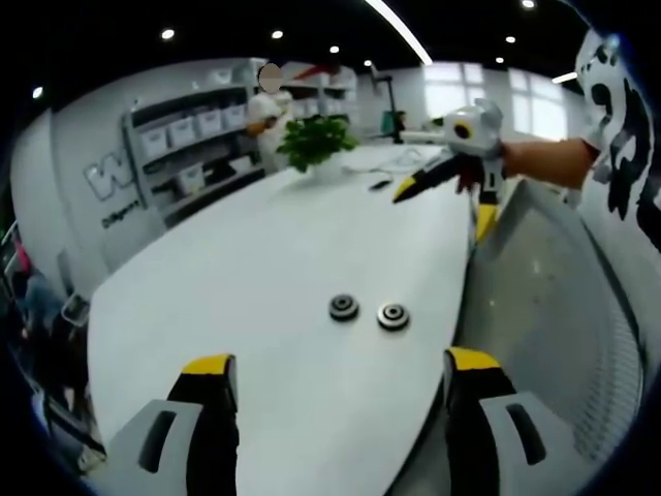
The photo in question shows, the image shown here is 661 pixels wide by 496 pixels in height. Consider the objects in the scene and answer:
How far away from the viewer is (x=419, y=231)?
1.549 ft

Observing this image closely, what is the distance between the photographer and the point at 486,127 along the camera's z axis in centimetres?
19.0

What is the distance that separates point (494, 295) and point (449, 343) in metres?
0.101

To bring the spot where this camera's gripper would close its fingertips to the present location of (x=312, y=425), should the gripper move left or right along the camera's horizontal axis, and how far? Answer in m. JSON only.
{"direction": "left", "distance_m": 0.029}

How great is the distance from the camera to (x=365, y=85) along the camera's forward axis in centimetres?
388.2

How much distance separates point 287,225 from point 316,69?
150.39 inches

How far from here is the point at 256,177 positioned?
2.756m

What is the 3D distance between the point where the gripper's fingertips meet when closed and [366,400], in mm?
137

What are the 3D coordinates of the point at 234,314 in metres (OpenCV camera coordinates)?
(-0.177, 0.105, 0.345)

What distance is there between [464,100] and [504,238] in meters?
4.953

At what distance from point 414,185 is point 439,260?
16.6cm

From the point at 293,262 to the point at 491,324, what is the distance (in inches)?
14.81

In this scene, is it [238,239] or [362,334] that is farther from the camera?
[238,239]

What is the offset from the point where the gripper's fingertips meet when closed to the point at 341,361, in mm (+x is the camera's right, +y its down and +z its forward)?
(3, 74, 135)

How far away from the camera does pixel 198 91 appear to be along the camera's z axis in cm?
141.5

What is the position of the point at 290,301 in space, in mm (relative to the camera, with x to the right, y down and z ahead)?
(-76, 78, 357)

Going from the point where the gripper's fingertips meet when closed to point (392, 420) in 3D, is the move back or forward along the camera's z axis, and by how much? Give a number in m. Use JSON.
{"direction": "forward", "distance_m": 0.060}

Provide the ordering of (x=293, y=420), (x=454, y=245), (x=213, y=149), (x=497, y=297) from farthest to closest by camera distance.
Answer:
(x=213, y=149) > (x=454, y=245) > (x=497, y=297) > (x=293, y=420)

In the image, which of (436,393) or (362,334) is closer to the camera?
(436,393)

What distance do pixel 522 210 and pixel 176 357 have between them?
0.589 m

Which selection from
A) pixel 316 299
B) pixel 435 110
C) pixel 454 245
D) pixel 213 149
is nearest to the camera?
pixel 316 299

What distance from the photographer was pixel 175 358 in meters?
0.266

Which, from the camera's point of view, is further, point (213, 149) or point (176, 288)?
point (213, 149)

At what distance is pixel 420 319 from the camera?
0.281 meters

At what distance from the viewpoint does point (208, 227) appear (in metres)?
0.756

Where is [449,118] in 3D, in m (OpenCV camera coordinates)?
(0.148, -0.178, 0.218)

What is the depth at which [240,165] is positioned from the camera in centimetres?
238.4
